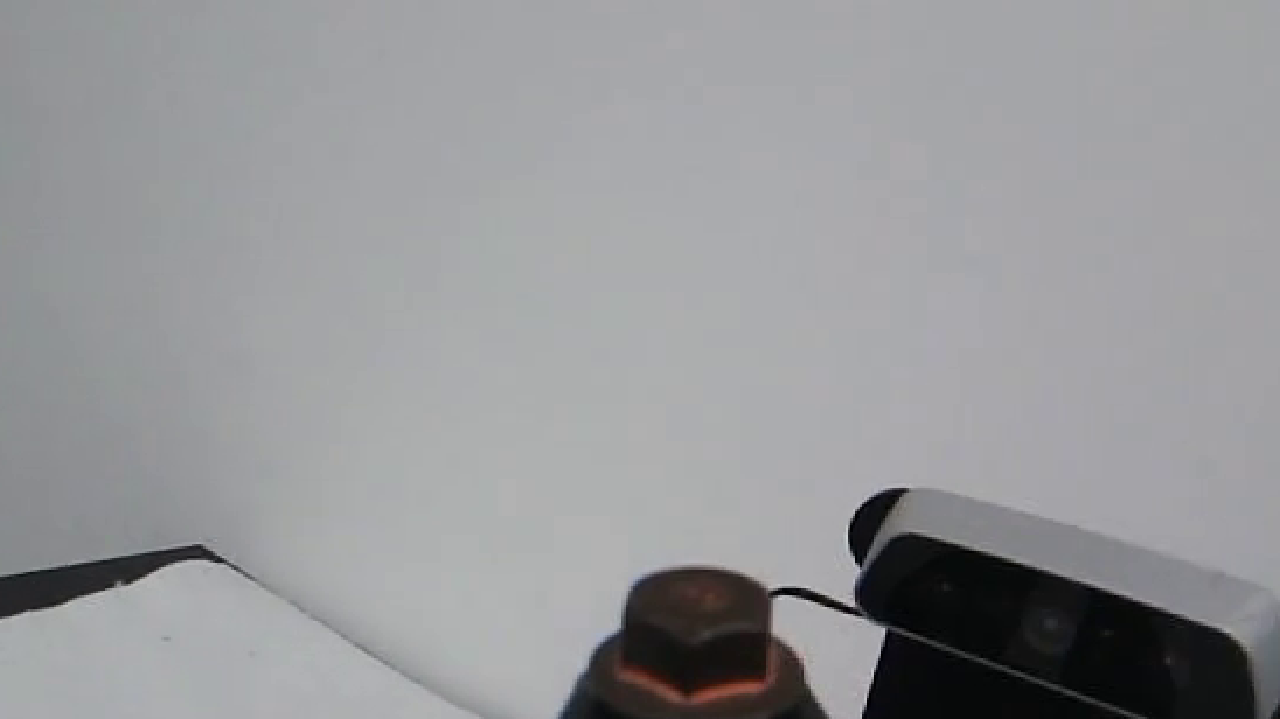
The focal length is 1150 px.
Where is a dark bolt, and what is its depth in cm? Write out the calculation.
Position in the image: (694, 636)
Edge pixels: (622, 632), (769, 632)
Apparent size = 769 - 622 = 147 px
Actual size ≈ 1.4 cm
Depth = focal length × actual size / apparent size = 1150 × 1.4 / 147 = 11.0 cm
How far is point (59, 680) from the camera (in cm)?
59.9
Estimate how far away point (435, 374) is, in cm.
70.2
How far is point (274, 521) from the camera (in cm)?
77.0
